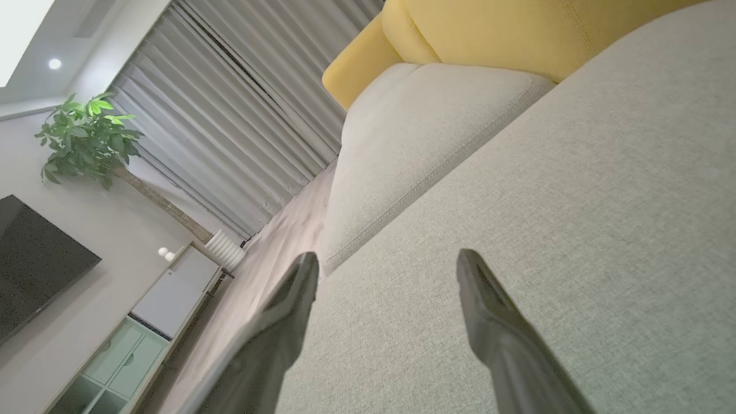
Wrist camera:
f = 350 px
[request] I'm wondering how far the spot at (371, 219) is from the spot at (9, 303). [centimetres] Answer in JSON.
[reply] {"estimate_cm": 249.2}
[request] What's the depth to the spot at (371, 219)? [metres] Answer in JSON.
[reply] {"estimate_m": 0.644}
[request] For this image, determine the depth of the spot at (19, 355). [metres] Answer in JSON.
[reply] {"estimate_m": 1.873}
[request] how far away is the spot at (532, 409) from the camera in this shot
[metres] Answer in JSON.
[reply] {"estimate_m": 0.058}
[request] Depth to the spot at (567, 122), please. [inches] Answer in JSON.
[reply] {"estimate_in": 12.7}
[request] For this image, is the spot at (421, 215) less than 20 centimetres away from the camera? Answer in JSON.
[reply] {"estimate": false}
